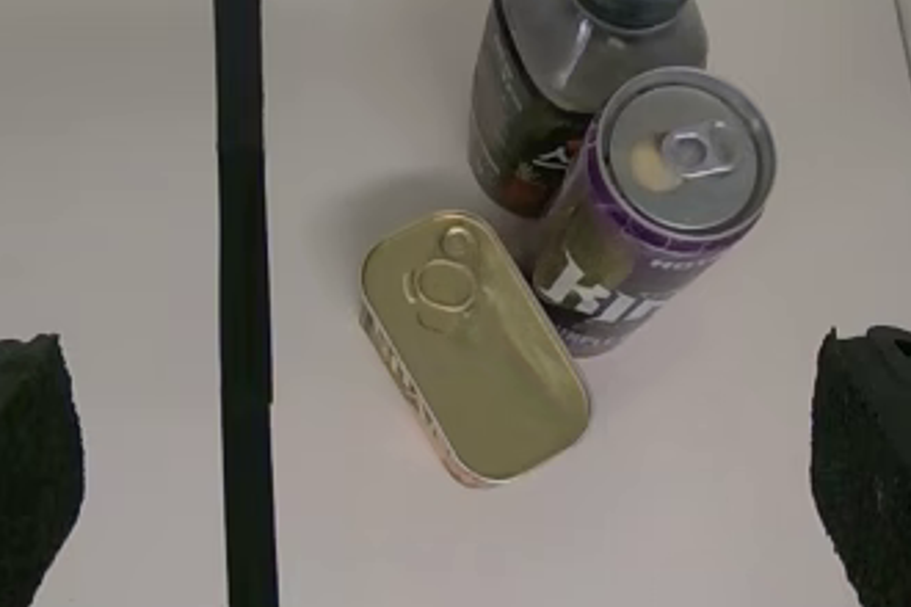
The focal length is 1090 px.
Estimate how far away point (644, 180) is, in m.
0.316
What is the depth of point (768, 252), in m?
0.481
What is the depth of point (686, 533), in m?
0.440
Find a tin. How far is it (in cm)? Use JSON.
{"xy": [473, 351], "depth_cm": 39.6}
